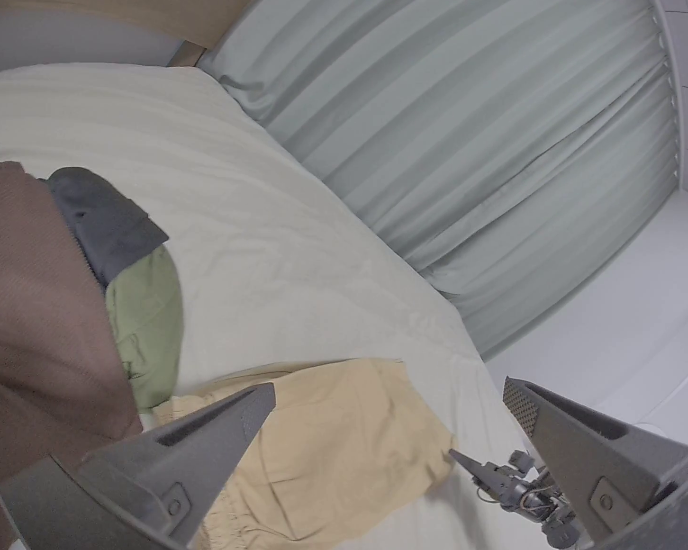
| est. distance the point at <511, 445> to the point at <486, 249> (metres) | 1.045 |
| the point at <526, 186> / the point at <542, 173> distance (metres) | 0.122 |
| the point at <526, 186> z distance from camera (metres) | 1.024 |
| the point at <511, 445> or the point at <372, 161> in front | point at <511, 445> |
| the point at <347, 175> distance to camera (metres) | 1.080 |
